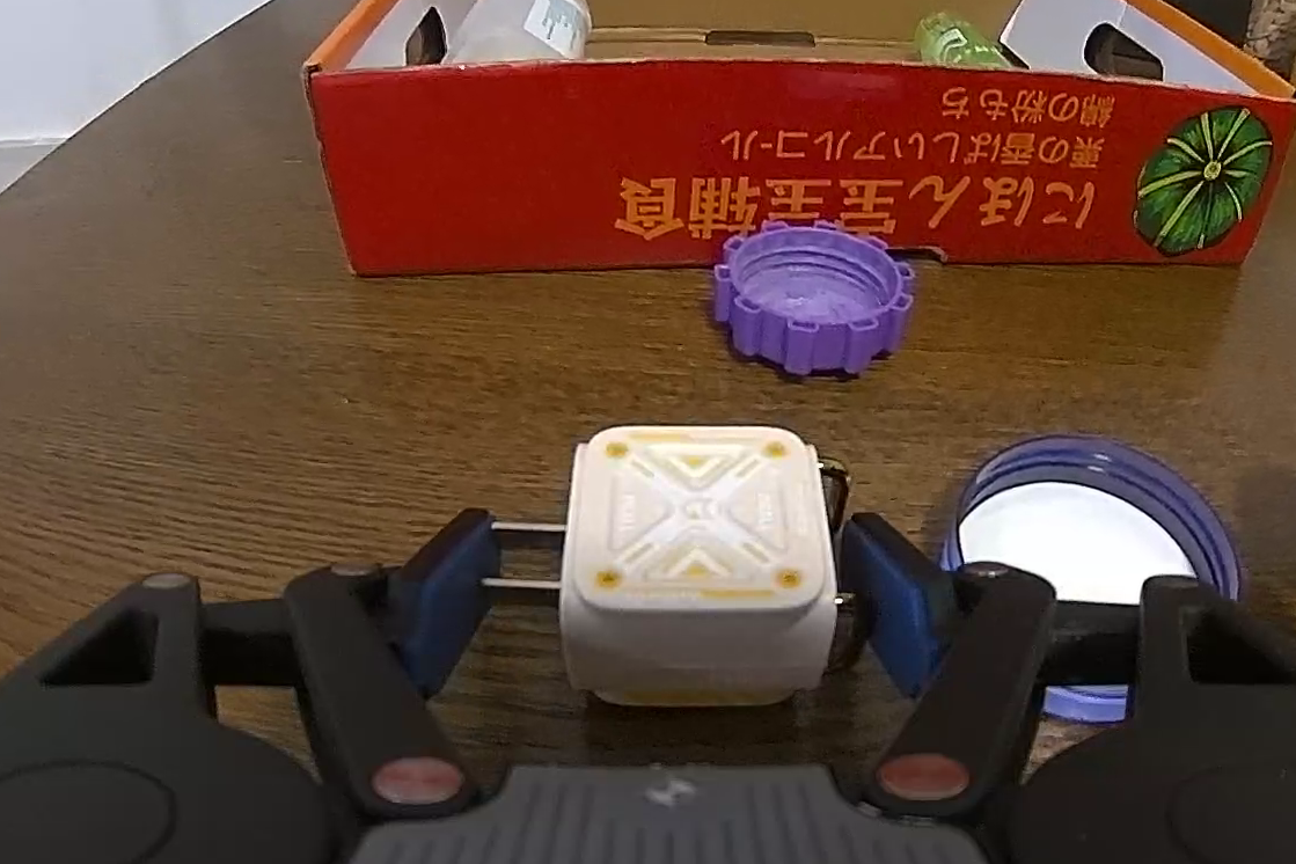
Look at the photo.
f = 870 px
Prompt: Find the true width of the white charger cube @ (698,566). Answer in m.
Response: 0.042m.

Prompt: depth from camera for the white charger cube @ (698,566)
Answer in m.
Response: 0.126m.

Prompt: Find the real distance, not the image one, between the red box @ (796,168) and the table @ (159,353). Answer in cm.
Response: 20.4cm.

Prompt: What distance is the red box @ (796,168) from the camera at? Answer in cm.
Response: 24.9cm.

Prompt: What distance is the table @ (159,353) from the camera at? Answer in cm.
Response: 23.5cm.

